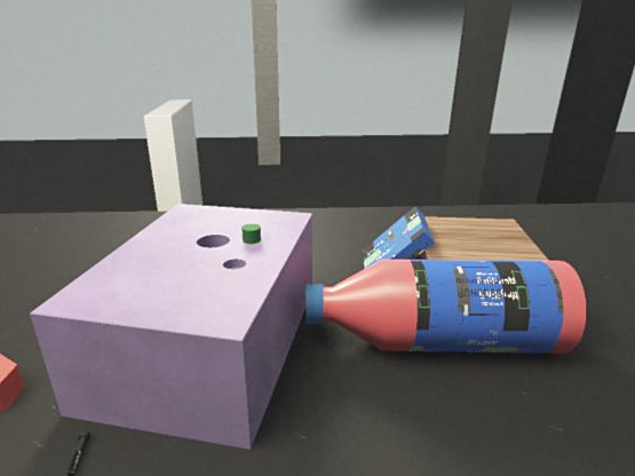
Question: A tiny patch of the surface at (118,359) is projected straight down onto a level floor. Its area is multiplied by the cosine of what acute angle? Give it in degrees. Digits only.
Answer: 90

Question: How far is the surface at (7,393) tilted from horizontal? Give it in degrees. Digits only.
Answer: 90

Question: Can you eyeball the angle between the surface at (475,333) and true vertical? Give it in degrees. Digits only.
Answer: 3

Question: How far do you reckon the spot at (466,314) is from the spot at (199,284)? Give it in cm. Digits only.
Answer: 18

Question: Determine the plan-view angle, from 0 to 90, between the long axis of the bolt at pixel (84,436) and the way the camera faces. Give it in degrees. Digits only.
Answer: 9

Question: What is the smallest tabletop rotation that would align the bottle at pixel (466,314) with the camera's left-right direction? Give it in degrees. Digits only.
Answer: 0

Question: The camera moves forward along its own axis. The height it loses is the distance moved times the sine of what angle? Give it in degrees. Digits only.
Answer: 23

